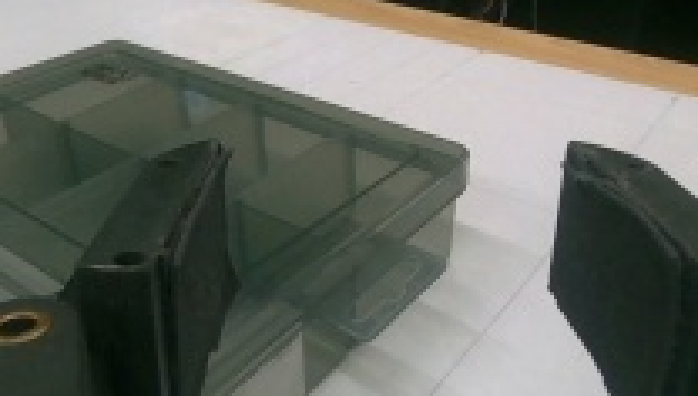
the camera and the point at [317, 276] less than 50 centimetres apart? -> yes
Please report the distance between the lens and the point at [501, 394]. -> approximately 22.1 centimetres
Can you tell how far the box near [31, 152] is from the camera? -> approximately 27.9 centimetres
